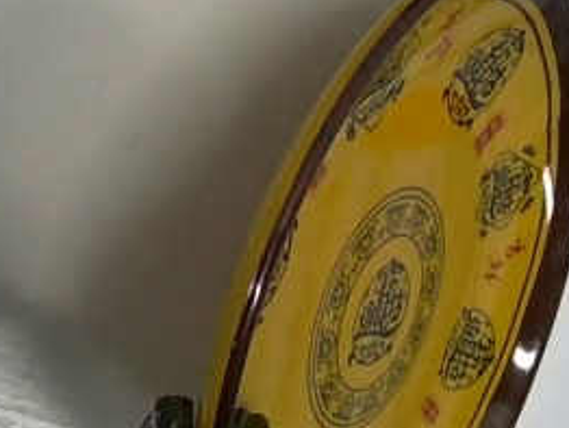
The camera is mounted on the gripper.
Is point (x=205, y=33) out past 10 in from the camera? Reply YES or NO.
NO

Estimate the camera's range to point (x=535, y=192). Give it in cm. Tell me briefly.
Point (x=535, y=192) lies at roughly 21.5 cm from the camera.

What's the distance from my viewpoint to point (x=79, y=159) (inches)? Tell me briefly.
The camera is separated from point (x=79, y=159) by 5.9 in.

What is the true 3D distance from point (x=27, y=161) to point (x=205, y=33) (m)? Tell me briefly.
Taking depth into account, point (x=27, y=161) and point (x=205, y=33) are 0.039 m apart.

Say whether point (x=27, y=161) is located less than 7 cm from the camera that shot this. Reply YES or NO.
NO

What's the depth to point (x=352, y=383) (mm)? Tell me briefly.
The camera sees point (x=352, y=383) at a depth of 191 mm.

